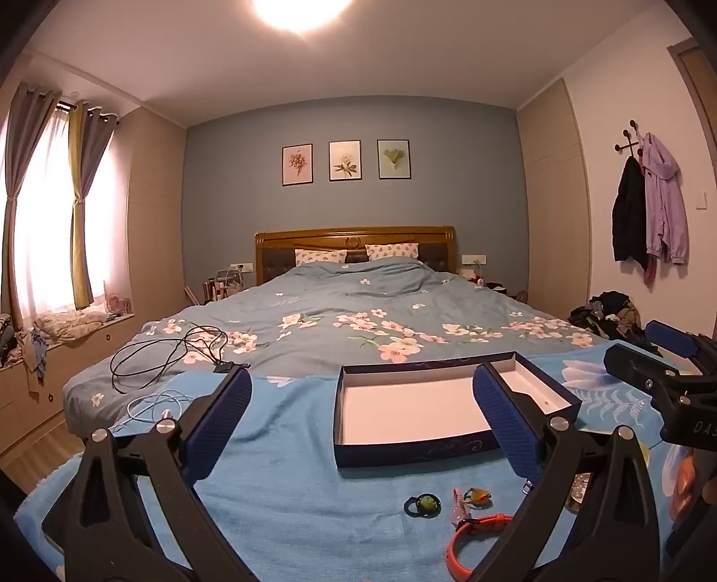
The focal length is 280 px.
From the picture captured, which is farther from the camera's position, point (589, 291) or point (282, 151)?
point (282, 151)

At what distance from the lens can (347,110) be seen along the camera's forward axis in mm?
2264

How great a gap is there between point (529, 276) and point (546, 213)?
2.294ft

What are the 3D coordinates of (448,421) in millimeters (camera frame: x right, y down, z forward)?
(107, 164, 301)

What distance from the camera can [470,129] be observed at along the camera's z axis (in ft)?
7.419

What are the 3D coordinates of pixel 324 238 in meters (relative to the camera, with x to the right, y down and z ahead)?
(-0.327, -0.440, 2.375)

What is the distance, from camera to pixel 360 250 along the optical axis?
2.344 meters

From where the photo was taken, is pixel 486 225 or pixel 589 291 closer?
pixel 589 291

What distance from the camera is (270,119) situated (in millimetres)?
2280

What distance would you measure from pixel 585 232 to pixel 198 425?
7.760ft

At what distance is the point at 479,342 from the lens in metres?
0.761

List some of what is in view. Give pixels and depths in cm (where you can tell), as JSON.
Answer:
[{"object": "orange-red band", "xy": [471, 537]}, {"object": "green bead", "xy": [424, 505], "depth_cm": 17.3}, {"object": "yellow-orange pendant", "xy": [477, 496], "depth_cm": 17.1}, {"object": "light blue cloth", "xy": [287, 484], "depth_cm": 20.5}]

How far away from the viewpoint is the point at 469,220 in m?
2.406

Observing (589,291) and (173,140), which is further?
(173,140)

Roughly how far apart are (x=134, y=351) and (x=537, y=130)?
3.223 metres

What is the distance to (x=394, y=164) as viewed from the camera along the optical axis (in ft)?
7.683

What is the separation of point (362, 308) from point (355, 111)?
7.013ft

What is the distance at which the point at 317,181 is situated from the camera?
2.377 metres
